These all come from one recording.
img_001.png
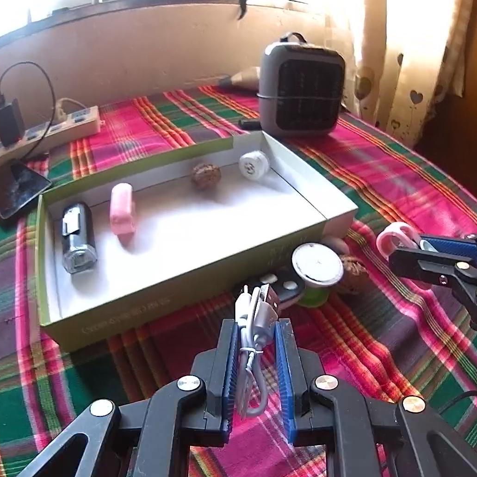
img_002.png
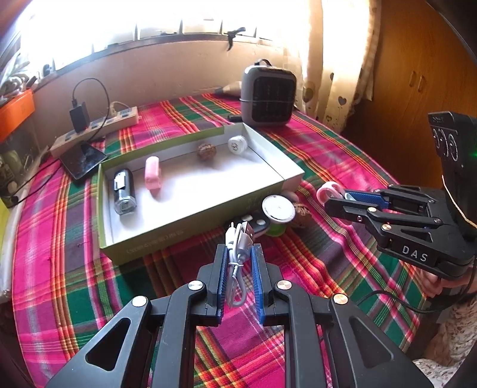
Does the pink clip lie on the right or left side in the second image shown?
Left
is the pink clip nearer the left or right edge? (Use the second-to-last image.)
Left
